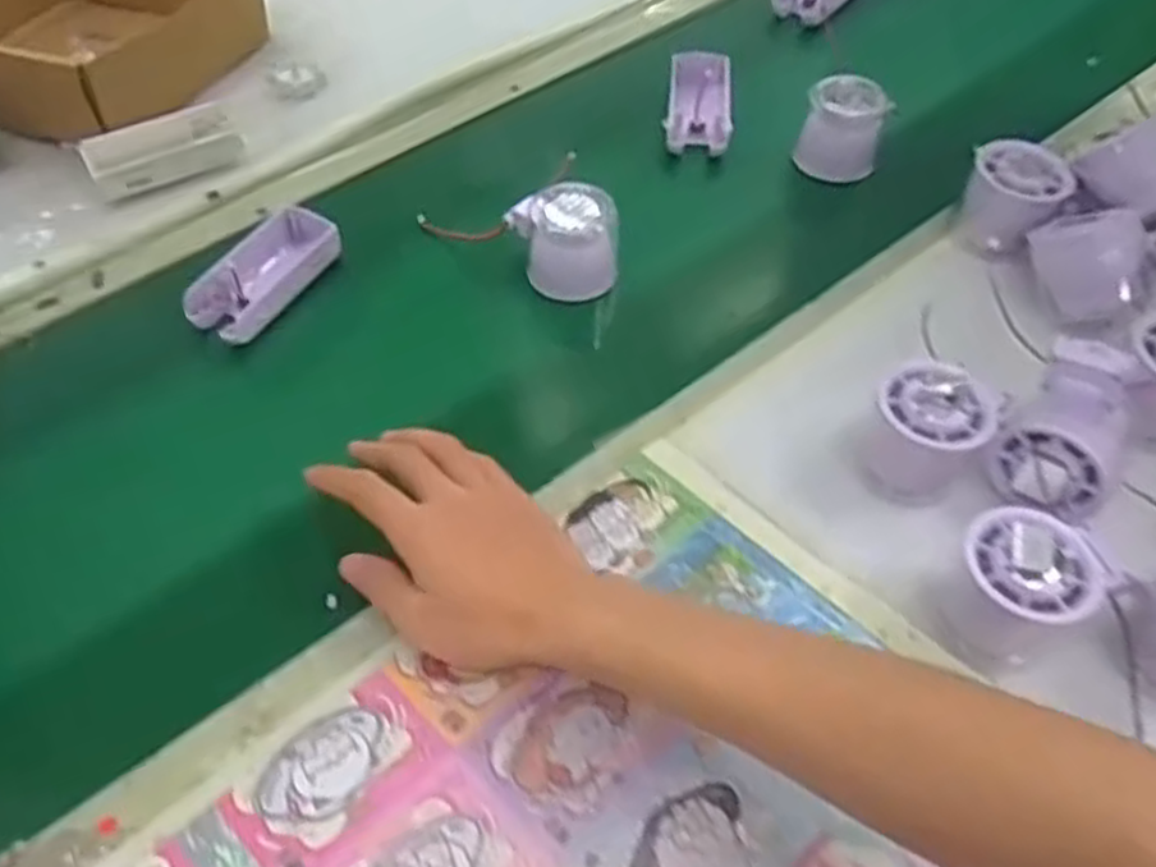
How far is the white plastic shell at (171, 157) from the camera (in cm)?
69.2
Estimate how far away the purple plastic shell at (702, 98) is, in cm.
73.5
